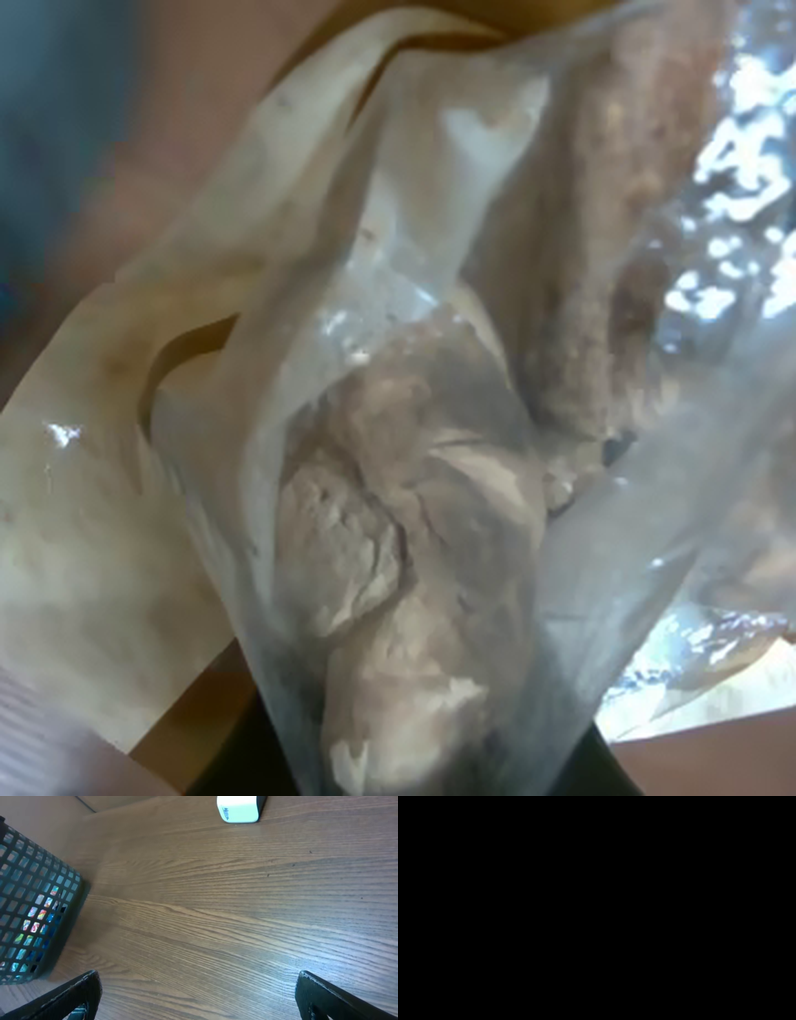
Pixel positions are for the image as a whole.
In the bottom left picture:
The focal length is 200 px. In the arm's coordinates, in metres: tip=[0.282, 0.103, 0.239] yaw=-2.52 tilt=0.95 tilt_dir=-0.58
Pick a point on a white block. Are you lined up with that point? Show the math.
White block: pixel (237, 808)
Where the gripper would land, going straight down: (273, 993)
Error right in the picture ≈ -0.013 m
Error up in the picture ≈ 0.351 m
Picture right, in the arm's axes = (cos(yaw), sin(yaw)) = (cos(-2.52), sin(-2.52)) = (-0.813, -0.582)
Picture up, in the arm's axes = (-sin(yaw), cos(yaw)) = (0.582, -0.813)
Move = error right · picture right + error up · picture up = -0.013 · (-0.813, -0.582) + 0.351 · (0.582, -0.813) = (0.215, -0.278) m
New position = tip + move = (0.282, 0.103) + (0.215, -0.278) = (0.497, -0.175) m
Length of the move = √(0.215² + (-0.278)²) = 0.351 m
Lined up (within 0.02 m)? 0.351 ≥ 0.02, so no
